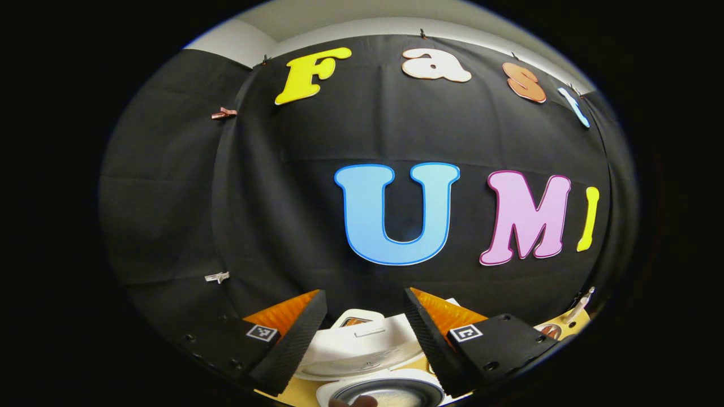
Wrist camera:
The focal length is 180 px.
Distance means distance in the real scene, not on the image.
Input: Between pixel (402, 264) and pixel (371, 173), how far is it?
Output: My estimate is 29 centimetres.
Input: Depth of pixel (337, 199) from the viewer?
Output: Approximately 50 centimetres.
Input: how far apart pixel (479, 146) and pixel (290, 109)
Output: Somewhere around 63 centimetres.
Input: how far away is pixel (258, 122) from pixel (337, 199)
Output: ~48 centimetres
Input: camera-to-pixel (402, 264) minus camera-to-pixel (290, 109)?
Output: Close to -8 centimetres.
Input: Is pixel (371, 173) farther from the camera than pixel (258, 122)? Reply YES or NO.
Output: NO
